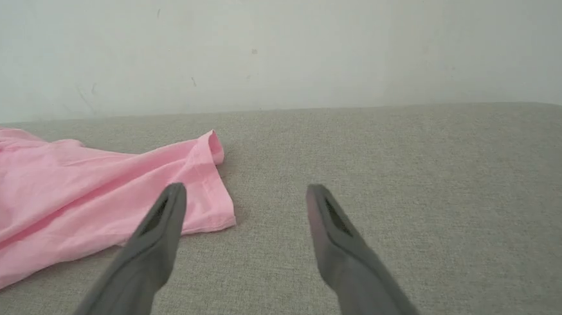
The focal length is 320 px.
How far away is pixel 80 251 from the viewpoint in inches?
9.07

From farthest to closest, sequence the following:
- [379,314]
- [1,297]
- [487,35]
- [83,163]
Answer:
[487,35] > [83,163] > [1,297] > [379,314]

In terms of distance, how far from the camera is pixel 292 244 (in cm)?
23.9

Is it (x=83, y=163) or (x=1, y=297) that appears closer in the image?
(x=1, y=297)

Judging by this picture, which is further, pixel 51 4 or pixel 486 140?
pixel 51 4

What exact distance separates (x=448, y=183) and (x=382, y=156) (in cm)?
6.2

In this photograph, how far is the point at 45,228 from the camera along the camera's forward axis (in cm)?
23.7

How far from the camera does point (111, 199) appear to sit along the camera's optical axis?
0.259 meters

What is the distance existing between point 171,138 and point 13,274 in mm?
222

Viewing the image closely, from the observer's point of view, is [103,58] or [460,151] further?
[103,58]

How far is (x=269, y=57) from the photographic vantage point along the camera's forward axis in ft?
1.766

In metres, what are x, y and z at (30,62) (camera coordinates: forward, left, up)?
(0.603, 0.515, 0.198)

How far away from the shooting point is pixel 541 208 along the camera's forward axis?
25.8 centimetres

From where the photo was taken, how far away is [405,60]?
51.3 cm

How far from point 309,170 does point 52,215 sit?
0.234 meters

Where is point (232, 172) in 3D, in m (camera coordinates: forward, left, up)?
(0.315, 0.049, -0.015)

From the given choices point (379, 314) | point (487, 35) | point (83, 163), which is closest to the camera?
point (379, 314)

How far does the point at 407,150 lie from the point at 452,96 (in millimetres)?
268

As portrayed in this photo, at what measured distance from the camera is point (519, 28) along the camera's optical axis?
0.468 meters

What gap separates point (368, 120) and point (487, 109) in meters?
0.144

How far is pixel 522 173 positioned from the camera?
29.2 centimetres

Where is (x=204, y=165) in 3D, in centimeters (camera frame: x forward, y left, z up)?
(29.2, 7.2, -0.7)

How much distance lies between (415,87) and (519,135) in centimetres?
21.5
